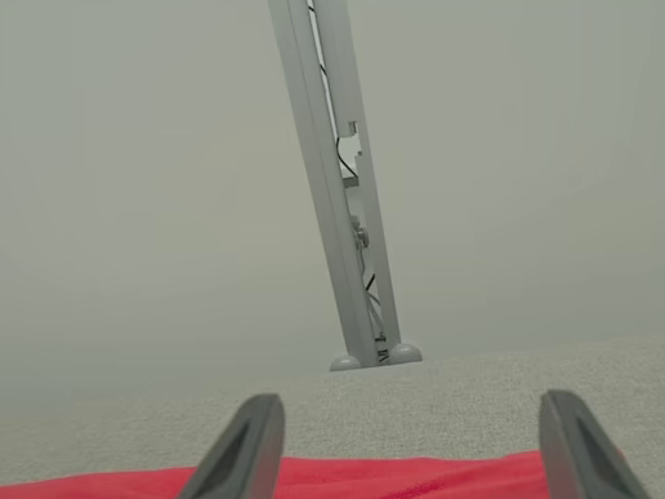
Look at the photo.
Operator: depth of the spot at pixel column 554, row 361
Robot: Roughly 40.1 cm
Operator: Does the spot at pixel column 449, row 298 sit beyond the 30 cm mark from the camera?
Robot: Yes
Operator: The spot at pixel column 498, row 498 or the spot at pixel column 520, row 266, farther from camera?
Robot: The spot at pixel column 520, row 266
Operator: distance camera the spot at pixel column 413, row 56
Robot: Roughly 64.2 cm
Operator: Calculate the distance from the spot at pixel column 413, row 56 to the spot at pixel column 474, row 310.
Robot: Roughly 28.4 cm
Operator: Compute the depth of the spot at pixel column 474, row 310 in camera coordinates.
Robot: Roughly 71.8 cm
